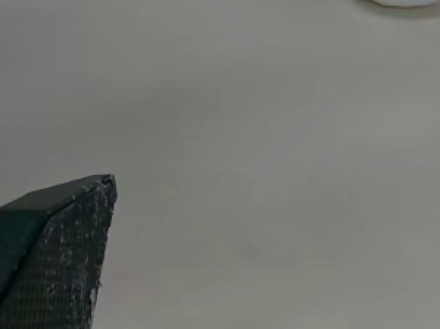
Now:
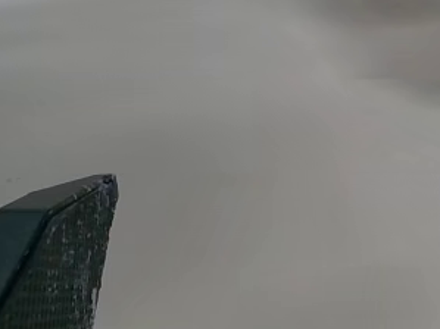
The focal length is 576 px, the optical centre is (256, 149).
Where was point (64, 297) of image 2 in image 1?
on the gripper
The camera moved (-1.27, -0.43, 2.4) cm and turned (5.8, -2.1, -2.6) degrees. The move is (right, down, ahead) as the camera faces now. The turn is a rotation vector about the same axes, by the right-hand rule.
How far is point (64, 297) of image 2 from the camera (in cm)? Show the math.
Same point in image 1: it moves with the camera, so can't triangulate
Depth: about 7.7 cm
